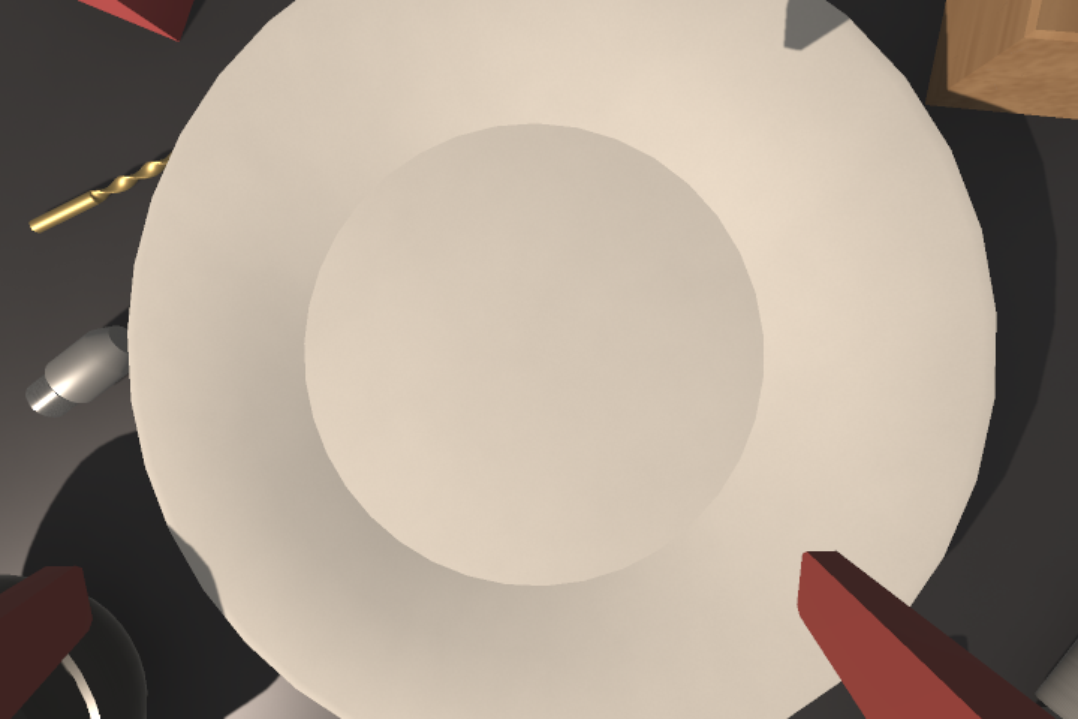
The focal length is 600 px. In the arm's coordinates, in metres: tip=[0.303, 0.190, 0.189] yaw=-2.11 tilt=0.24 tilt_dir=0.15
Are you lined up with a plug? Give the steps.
Plug: pixel (81, 372)
Spot straight below the gripper: (526, 447)
Gap right in the image ≈ -0.141 m
Gap up in the image ≈ 0.025 m
Image right, in the arm's axes = (cos(yaw), sin(yaw)) = (cos(-2.11), sin(-2.11)) = (-0.513, -0.858)
Image up, in the arm's axes = (-sin(yaw), cos(yaw)) = (0.858, -0.513)
Move = gap right * image right + gap up * image up = -0.141 * (-0.513, -0.858) + 0.025 * (0.858, -0.513) = (0.094, 0.108) m
Goal = tip + move = (0.303, 0.190) + (0.094, 0.108) = (0.397, 0.298) m
Length of the move = sqrt(0.094^2 + 0.108^2) = 0.143 m
Lined up (within 0.02 m)? 0.143 >= 0.02, so no
